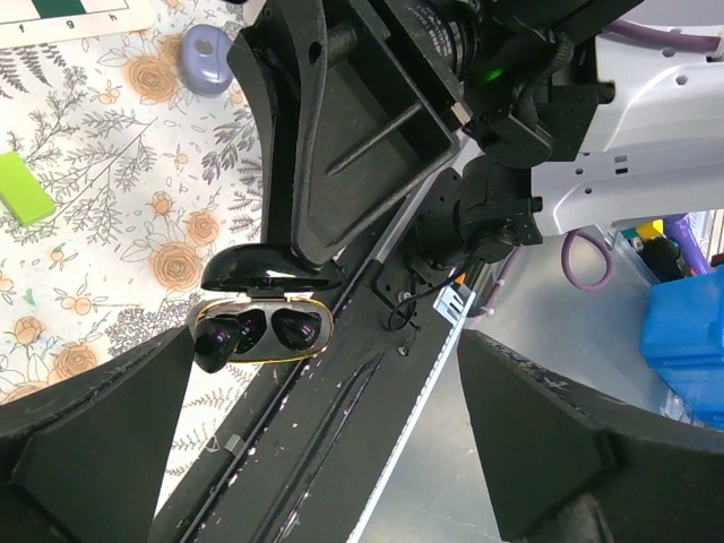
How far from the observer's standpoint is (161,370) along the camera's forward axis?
119mm

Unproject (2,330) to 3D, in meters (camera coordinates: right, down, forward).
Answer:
(-0.247, 0.041, 0.315)

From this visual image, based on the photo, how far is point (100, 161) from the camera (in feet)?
1.24

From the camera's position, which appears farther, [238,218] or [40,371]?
[238,218]

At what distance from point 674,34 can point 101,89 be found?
1.340 ft

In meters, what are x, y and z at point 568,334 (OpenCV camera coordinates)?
(0.269, 0.083, 0.653)

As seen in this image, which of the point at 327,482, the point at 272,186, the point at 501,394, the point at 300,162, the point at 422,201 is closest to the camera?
the point at 501,394

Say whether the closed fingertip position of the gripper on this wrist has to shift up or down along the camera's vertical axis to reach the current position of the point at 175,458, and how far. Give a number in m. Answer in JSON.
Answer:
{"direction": "down", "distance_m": 0.122}

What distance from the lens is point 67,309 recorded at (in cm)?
34.0

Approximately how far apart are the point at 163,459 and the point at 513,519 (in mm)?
86

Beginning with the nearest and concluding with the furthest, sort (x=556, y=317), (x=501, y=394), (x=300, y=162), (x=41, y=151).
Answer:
(x=501, y=394), (x=300, y=162), (x=41, y=151), (x=556, y=317)

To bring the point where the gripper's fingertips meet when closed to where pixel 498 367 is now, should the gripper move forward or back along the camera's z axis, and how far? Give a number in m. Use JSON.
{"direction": "back", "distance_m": 0.031}

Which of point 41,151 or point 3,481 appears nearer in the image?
point 3,481

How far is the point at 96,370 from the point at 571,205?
15.13 inches

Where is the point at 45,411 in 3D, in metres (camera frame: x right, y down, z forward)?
(-0.053, 0.023, 0.077)

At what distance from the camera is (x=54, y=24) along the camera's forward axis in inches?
15.05

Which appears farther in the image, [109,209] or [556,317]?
[556,317]

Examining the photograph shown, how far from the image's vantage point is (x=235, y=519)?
371 millimetres

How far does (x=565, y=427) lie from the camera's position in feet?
0.28

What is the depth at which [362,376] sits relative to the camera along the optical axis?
463mm

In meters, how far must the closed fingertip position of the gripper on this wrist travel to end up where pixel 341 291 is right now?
0.33

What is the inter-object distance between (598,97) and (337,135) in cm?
17.6

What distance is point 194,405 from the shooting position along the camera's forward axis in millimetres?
374

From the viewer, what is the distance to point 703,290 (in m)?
0.71

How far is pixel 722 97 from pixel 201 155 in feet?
1.22

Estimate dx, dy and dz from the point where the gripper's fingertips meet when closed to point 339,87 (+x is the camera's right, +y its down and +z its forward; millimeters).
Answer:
(3, -91, 39)

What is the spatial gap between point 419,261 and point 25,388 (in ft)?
1.21
